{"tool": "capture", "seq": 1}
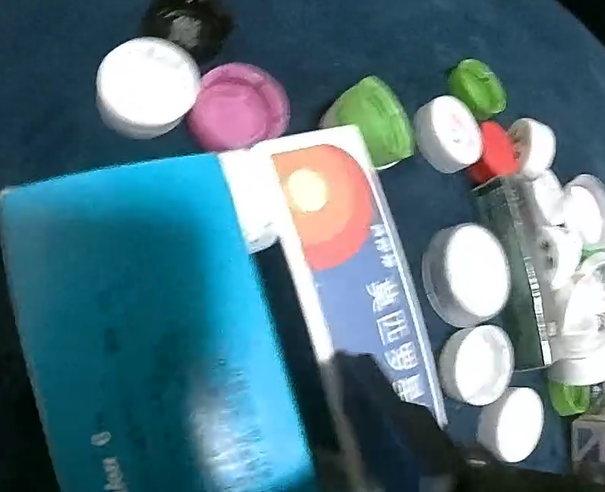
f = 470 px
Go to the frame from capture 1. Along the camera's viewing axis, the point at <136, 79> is 12.0 cm out.
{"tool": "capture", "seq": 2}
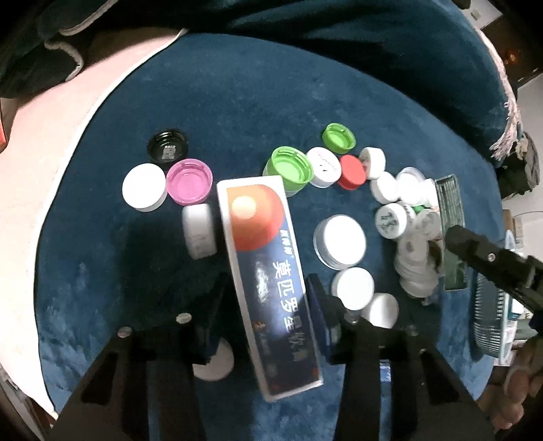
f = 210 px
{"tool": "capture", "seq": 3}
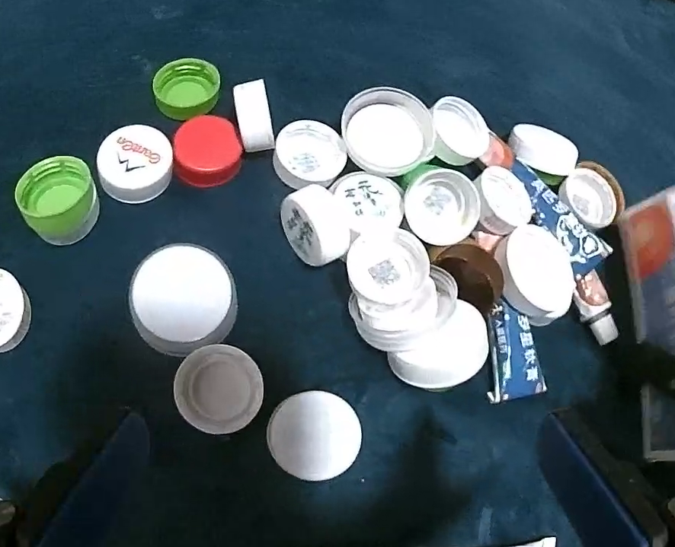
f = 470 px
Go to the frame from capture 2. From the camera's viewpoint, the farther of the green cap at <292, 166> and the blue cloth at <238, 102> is the blue cloth.
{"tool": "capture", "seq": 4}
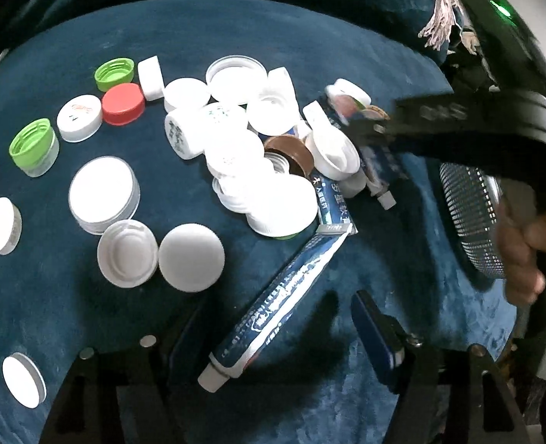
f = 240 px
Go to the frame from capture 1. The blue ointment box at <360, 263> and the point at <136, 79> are 8.2 cm apart.
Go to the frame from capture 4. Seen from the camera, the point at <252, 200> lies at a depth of 11.8 cm.
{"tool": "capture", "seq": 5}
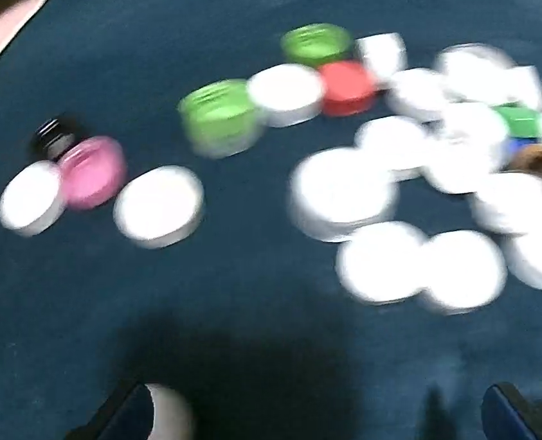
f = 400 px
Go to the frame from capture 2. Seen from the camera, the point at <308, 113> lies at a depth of 18.0 cm.
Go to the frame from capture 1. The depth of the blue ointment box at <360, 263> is 12.8 cm.
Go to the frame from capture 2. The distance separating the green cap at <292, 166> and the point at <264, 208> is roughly 4.2 cm.
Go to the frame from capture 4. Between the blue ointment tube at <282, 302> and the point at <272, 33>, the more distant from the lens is the point at <272, 33>.
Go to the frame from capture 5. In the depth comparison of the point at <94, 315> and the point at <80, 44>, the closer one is the point at <94, 315>.
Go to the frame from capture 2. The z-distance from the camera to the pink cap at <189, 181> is 12.1 cm.
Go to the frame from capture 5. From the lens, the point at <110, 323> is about 14.1 cm away.
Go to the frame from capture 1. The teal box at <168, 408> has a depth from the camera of 8.6 cm.
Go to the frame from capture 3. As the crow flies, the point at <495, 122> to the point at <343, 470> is 19.5 cm.
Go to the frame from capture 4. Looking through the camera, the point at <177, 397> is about 8.6 cm away.
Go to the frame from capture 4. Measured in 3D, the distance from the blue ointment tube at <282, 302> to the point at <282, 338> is 2.6 cm.
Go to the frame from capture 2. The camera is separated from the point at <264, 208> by 10.9 cm.
